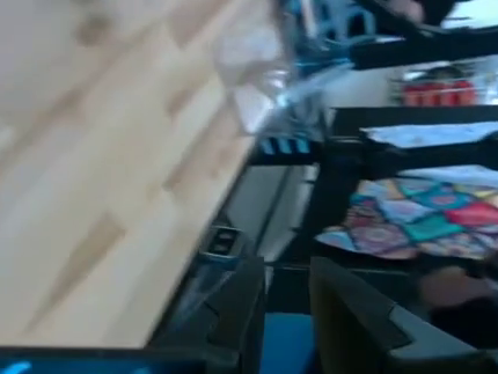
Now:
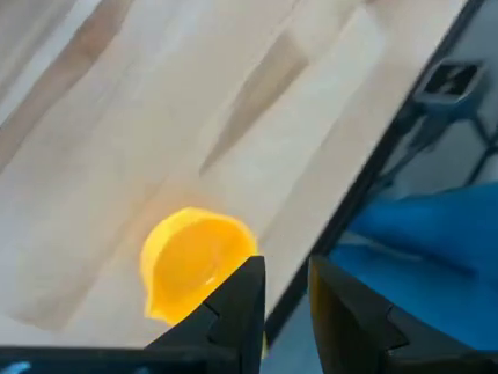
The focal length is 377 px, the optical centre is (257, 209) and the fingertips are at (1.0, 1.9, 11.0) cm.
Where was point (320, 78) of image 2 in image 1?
[131, 242]
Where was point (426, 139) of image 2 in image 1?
[209, 284]
